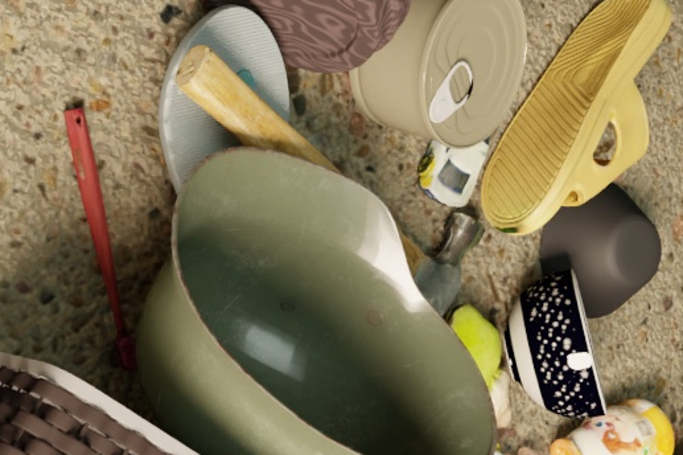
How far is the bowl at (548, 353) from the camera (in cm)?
99.1
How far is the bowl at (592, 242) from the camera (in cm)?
104.8
